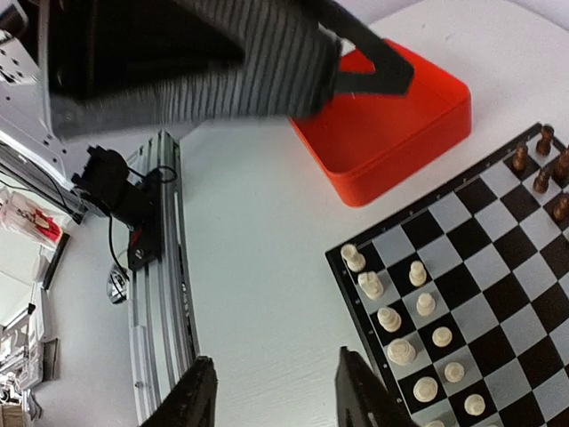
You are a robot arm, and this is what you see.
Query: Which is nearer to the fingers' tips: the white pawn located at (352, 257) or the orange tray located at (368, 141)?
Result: the white pawn
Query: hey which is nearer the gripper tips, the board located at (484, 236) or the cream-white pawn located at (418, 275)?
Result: the cream-white pawn
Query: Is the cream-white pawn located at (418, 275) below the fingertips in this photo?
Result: no
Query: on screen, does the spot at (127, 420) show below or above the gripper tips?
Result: below
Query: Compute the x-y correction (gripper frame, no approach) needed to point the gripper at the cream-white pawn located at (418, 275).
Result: right: 0.120 m, then down: 0.062 m
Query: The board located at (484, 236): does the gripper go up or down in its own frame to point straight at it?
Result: down
